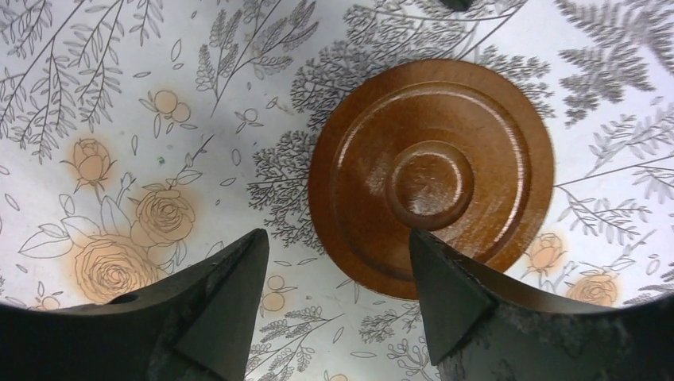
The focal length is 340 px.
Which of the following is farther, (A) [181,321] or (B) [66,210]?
(B) [66,210]

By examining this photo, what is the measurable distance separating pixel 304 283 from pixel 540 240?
0.121 metres

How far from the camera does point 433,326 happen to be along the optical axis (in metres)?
0.112

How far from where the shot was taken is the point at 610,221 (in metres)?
0.170

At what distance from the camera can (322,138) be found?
5.77 inches

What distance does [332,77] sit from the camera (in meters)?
0.148

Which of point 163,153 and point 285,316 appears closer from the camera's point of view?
point 163,153

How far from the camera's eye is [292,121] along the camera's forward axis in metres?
0.152

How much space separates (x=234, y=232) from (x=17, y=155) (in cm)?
10.0

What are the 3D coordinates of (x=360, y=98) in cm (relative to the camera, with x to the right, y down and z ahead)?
(0.8, -3.9, 14.1)

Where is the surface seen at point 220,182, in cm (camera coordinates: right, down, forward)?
(-5.5, -0.5, 15.8)

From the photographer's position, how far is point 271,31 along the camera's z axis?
0.143 m

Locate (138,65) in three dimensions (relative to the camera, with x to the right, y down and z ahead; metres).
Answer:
(-0.085, -0.055, 0.144)

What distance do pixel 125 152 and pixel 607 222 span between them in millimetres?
233

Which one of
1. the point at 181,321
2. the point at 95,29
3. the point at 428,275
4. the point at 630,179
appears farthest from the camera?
the point at 630,179

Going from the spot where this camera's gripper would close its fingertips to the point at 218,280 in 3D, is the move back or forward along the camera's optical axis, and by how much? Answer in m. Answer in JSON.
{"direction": "back", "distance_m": 0.058}

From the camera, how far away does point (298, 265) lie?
6.68 inches

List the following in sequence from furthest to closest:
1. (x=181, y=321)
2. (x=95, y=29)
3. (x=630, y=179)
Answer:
1. (x=630, y=179)
2. (x=95, y=29)
3. (x=181, y=321)

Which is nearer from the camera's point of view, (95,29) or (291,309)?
(95,29)

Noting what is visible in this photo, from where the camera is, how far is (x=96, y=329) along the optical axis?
4.6cm

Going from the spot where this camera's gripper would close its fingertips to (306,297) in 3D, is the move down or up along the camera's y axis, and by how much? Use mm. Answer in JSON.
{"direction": "down", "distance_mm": 34}

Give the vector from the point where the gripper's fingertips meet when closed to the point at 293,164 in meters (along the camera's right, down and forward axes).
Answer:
(-0.020, -0.032, 0.008)

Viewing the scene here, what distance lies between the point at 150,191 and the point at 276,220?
59mm

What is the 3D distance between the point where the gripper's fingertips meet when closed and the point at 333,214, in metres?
0.011

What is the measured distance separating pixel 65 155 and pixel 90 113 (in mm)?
23

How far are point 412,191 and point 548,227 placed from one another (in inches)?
2.91

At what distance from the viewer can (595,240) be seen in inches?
6.77
